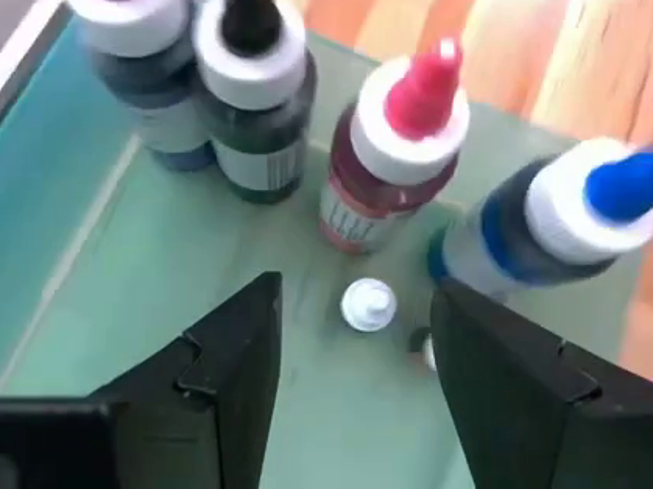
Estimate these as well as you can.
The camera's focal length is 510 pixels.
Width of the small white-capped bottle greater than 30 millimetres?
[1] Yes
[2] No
2

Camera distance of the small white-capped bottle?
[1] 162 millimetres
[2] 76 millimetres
1

